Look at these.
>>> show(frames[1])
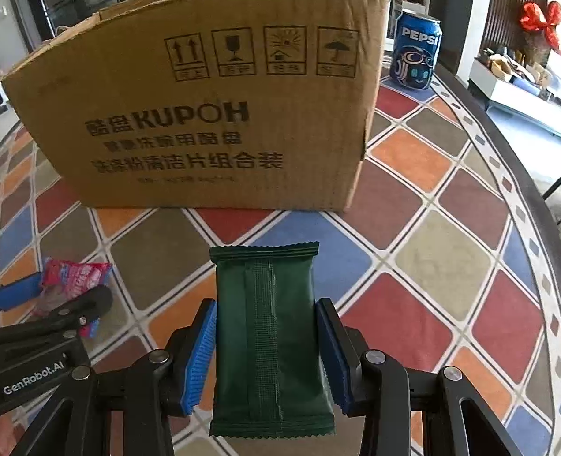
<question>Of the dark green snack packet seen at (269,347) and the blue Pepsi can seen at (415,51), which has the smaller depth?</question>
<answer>the dark green snack packet</answer>
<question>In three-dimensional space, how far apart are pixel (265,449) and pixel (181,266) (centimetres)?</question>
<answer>12.8 centimetres</answer>
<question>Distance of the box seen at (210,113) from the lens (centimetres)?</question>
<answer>12.4 centimetres</answer>
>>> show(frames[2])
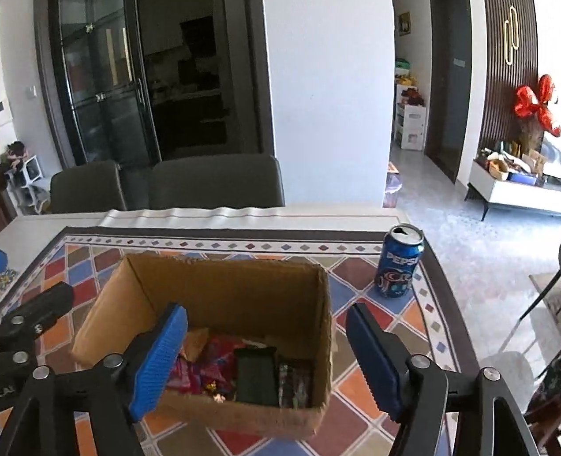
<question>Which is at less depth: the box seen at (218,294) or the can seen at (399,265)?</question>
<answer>the box</answer>
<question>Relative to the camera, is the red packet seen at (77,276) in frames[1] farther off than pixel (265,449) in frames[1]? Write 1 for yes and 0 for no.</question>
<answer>1</answer>
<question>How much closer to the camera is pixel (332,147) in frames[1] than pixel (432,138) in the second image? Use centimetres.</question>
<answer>273.3 centimetres</answer>
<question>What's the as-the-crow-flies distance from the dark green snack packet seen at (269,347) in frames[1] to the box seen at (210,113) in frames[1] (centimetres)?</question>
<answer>11.2 centimetres</answer>
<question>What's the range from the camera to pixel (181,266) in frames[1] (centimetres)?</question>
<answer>17.5 centimetres</answer>
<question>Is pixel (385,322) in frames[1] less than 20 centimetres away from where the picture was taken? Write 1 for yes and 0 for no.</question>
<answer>1</answer>
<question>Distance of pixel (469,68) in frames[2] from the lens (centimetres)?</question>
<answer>182.0 centimetres</answer>
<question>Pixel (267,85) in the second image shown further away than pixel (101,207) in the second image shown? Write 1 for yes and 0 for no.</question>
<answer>1</answer>
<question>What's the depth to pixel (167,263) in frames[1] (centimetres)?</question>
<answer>17.6 centimetres</answer>
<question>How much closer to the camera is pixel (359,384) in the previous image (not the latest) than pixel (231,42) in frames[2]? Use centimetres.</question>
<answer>112.4 centimetres</answer>
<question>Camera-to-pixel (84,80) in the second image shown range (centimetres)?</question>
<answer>122.9 centimetres</answer>
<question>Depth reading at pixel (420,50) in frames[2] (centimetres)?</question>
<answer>257.6 centimetres</answer>
